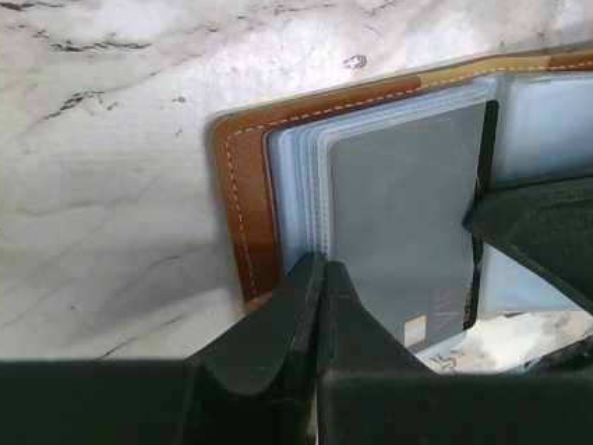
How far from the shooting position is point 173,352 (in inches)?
6.22

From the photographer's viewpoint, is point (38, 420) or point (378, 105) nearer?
point (38, 420)

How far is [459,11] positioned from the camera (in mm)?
142

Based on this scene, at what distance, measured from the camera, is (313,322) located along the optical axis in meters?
0.099

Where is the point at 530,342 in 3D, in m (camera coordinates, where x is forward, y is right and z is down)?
(0.249, 0.110, 0.056)

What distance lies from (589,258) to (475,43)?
7.1 centimetres

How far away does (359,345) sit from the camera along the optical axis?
0.086 metres

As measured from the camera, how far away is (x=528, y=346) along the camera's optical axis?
0.817ft

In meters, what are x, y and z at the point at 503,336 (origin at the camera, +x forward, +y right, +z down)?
(0.234, 0.091, 0.050)

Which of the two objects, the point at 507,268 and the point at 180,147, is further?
the point at 507,268

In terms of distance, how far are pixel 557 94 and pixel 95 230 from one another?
12.8cm

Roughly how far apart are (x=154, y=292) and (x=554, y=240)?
114 mm

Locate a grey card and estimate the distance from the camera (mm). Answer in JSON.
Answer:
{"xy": [402, 214], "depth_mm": 153}

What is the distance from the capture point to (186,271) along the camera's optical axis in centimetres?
14.6

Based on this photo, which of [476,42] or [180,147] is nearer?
[180,147]

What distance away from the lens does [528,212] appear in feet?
0.509

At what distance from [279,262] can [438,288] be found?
0.055 meters

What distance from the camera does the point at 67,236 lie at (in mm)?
128
